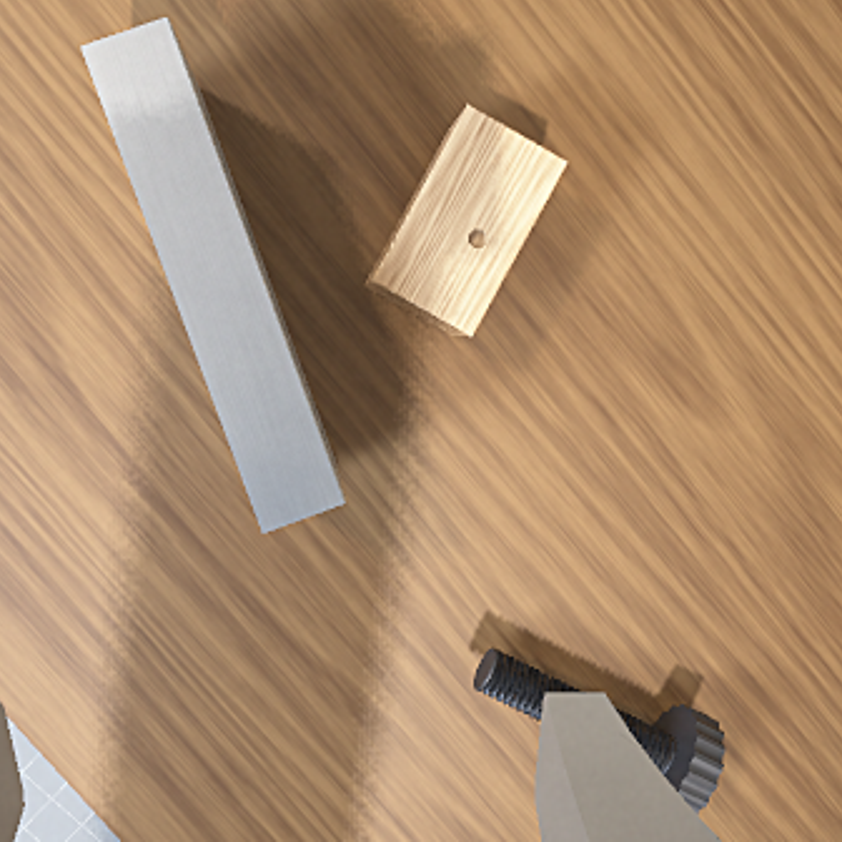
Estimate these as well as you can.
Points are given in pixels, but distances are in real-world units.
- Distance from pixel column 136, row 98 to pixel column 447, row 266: 10.3 cm
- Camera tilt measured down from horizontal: 82 deg
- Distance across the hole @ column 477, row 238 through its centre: 0.6 cm
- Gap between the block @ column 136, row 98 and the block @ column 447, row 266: 3.0 cm
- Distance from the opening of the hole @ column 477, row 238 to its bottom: 0.4 cm
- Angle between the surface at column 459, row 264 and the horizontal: 0 deg
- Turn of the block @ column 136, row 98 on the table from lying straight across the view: 70 deg
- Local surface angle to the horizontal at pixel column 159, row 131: 0 deg
